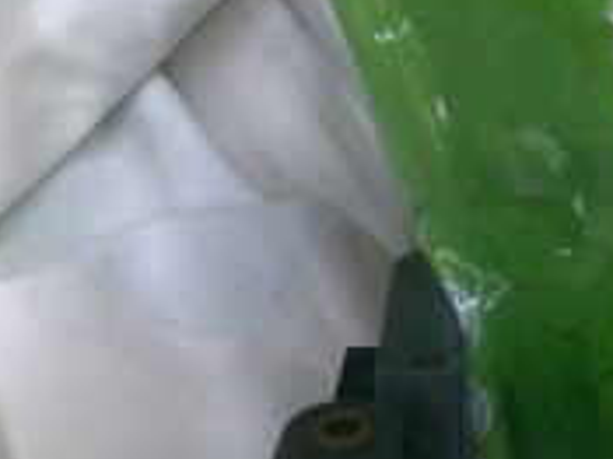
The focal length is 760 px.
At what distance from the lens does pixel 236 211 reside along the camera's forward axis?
0.184 m

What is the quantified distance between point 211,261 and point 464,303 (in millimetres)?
96

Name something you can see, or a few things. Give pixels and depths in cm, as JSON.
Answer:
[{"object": "green snack packet", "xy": [527, 194], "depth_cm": 7.9}]

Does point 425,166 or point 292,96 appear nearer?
point 425,166

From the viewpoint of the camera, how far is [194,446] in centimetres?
14.9

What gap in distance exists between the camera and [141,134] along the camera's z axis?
208mm

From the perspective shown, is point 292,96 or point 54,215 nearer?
point 54,215

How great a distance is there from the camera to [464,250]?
8.8 centimetres

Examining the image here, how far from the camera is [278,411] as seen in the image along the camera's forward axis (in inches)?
6.08

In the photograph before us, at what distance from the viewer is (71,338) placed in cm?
16.0

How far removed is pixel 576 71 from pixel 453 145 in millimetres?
19

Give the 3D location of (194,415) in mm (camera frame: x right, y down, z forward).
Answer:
(-21, 36, 153)

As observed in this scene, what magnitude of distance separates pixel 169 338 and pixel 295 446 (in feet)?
0.311

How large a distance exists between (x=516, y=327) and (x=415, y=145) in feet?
0.080

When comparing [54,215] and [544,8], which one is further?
[54,215]

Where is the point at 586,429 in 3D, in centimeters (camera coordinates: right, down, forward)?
(2.9, 2.1, 7.6)

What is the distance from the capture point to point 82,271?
0.170 metres

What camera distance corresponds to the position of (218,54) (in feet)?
0.801
